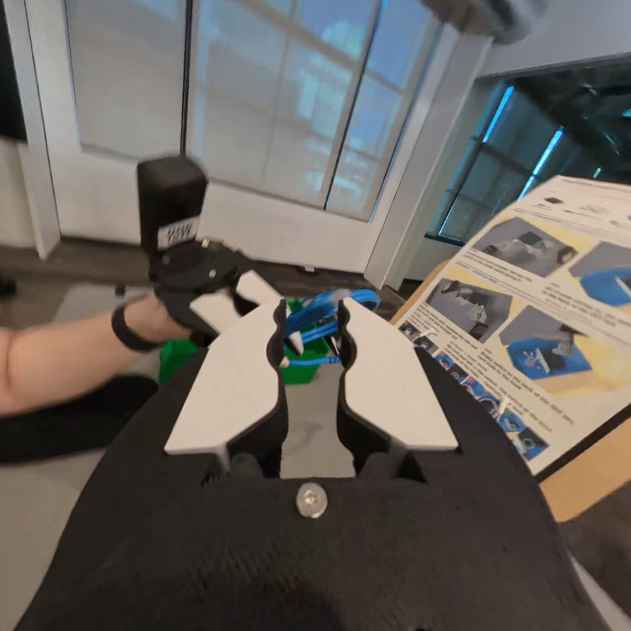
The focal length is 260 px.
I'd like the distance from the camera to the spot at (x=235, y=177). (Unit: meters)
2.63 meters
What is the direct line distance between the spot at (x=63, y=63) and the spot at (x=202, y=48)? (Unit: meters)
0.95 meters
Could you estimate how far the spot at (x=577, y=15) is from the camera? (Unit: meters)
2.04 meters
